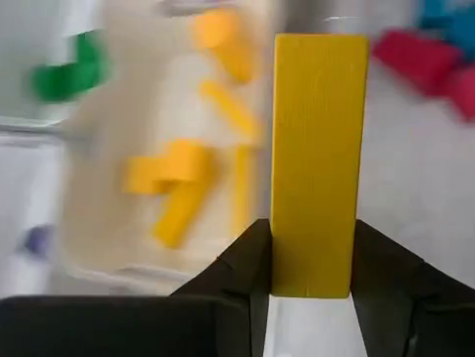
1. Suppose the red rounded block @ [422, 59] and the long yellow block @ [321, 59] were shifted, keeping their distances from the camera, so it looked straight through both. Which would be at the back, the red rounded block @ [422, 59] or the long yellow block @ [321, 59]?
the red rounded block
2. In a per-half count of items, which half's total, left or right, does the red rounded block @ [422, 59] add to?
right
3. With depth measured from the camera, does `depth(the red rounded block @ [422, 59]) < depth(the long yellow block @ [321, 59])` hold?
no
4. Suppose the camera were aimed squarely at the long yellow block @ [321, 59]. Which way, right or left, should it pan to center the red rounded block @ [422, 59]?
right
